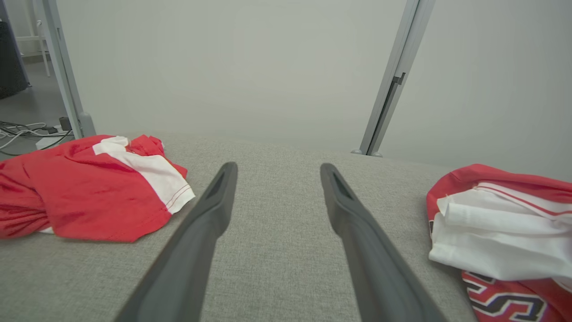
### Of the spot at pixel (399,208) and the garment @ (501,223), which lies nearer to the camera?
That would be the garment @ (501,223).

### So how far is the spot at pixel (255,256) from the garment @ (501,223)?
Approximately 0.225 m.

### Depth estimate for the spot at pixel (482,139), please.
Somewhere near 0.708 m.

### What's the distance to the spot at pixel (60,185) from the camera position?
That's 0.207 m.

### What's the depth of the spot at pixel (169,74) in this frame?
0.681 m from the camera.

